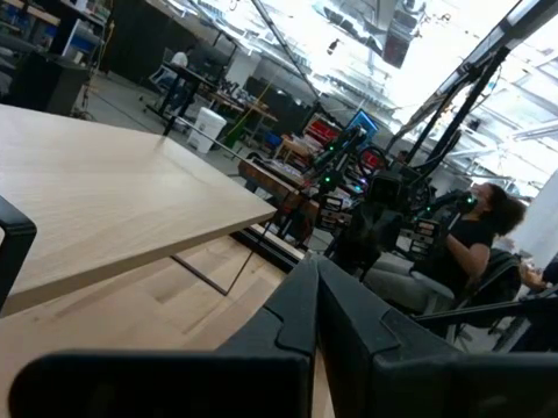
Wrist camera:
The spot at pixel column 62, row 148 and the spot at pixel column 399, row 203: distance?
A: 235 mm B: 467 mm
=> B
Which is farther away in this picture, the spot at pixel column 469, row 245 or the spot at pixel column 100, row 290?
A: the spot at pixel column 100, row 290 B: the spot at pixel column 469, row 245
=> B
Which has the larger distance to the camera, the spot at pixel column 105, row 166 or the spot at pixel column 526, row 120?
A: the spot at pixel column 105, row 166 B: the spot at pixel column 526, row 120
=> B
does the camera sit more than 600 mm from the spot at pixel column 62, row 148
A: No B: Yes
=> A
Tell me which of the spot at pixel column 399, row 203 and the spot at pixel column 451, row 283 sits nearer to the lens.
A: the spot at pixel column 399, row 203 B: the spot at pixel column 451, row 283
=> A
